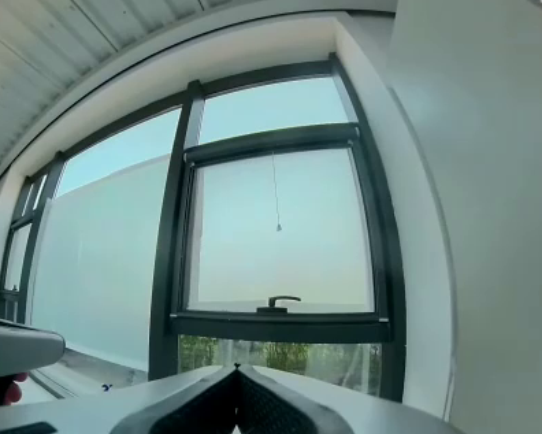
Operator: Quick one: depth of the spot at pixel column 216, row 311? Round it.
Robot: approximately 72 centimeters
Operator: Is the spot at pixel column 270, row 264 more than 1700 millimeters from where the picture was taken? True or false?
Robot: false
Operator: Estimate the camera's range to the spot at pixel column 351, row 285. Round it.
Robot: approximately 76 centimeters
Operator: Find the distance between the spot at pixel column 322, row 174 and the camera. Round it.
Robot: approximately 98 centimeters
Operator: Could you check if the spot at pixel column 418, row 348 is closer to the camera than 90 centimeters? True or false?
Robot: true
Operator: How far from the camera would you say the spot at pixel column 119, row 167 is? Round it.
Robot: approximately 125 centimeters
